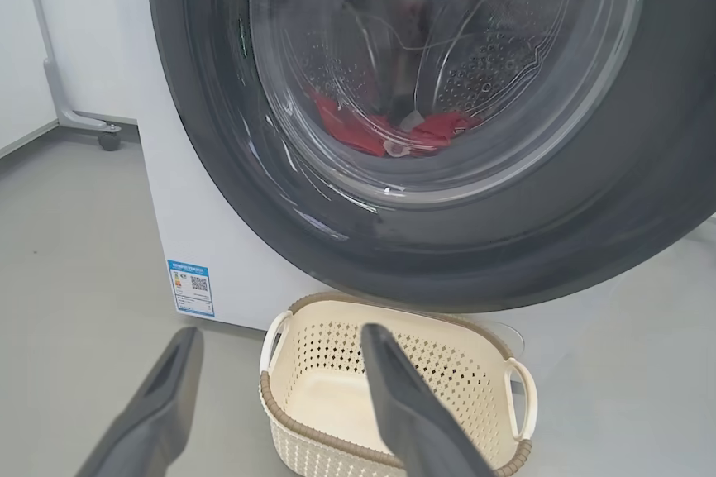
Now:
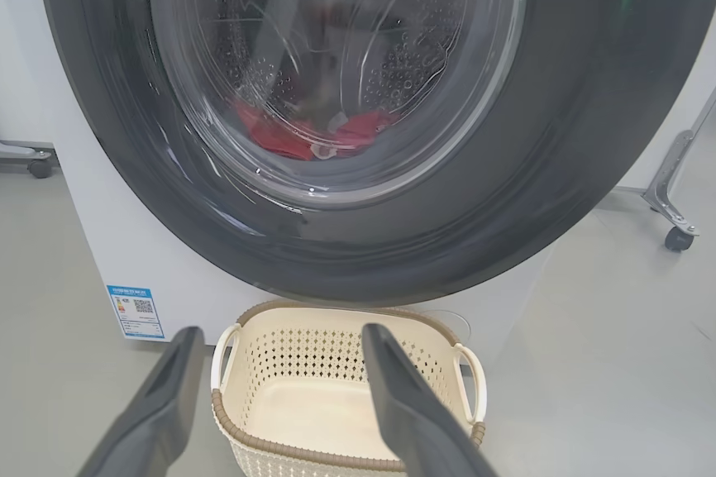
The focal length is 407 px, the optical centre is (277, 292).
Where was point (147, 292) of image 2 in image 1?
[205, 270]
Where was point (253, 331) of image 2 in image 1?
[303, 320]
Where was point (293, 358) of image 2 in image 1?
[337, 351]
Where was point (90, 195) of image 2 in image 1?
[164, 172]
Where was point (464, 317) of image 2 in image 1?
[520, 332]
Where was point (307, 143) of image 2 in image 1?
[382, 139]
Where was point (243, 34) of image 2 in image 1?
[332, 26]
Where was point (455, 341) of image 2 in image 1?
[508, 356]
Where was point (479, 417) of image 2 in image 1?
[527, 435]
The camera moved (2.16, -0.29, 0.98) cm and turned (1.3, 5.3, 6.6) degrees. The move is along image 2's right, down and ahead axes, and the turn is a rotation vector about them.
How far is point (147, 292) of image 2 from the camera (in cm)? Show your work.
Match in image 1: (205, 270)
Lens distortion: small
Corrected for the turn = (205, 270) rotated by (-1.3, -5.3, -6.6) degrees = (164, 290)
Disparity in x = 164 - 147 = 17 px
Pixels from centre = 164 - 277 = -113 px
Depth = (focal length × move right - pixels from centre × move ahead) / disparity = (407 × 2.16 - (-113) × 0.98) / 17 = (879.12 - (-110.74)) / 17 = 989.86 / 17 = 58.2 cm
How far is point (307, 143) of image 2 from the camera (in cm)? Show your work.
Match in image 1: (382, 139)
Lens distortion: small
Corrected for the turn = (382, 139) rotated by (-1.3, -5.3, -6.6) degrees = (325, 143)
Disparity in x = 325 - 307 = 18 px
Pixels from centre = 325 - 277 = 48 px
Depth = (focal length × move right - pixels from centre × move ahead) / disparity = (407 × 2.16 - 48 × 0.98) / 18 = (879.12 - 47.04) / 18 = 832.08 / 18 = 46.2 cm
